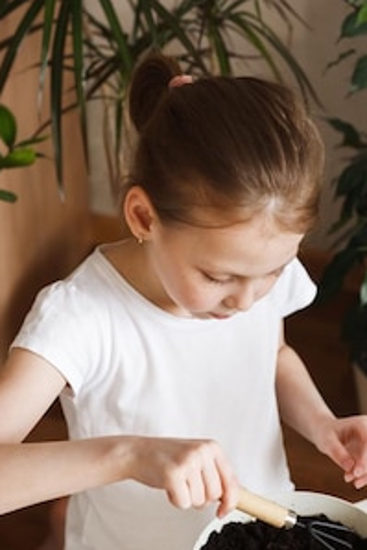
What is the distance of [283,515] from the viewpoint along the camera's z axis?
39.5 inches

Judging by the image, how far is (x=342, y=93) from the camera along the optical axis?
2425 millimetres

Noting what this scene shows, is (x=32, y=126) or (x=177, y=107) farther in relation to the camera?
(x=32, y=126)

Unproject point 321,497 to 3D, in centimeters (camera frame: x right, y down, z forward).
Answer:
(13, 20, 105)

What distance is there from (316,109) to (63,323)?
53.4 inches

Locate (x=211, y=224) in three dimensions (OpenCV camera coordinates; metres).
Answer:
(0.03, -0.05, 1.11)

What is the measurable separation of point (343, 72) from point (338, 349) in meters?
0.60

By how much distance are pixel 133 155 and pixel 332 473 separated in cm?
116

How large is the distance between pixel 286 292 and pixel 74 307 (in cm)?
29

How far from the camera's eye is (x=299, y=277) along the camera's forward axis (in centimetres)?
141

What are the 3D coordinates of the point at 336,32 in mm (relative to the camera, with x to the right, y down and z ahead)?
(311, -492, 2345)

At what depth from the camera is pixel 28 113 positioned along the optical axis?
7.25 feet

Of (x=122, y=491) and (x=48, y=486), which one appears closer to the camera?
(x=48, y=486)

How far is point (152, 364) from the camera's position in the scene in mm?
1335

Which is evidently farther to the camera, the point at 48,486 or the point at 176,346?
the point at 176,346

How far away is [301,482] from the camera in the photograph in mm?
2167

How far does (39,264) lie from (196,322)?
42.4 inches

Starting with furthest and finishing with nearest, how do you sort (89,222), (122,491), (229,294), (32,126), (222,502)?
(89,222) → (32,126) → (122,491) → (229,294) → (222,502)

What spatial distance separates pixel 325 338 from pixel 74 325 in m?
1.39

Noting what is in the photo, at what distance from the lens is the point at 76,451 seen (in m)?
1.03

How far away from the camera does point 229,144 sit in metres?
1.09

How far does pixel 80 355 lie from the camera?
1.24m

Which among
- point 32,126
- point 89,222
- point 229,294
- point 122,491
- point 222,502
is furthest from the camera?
point 89,222
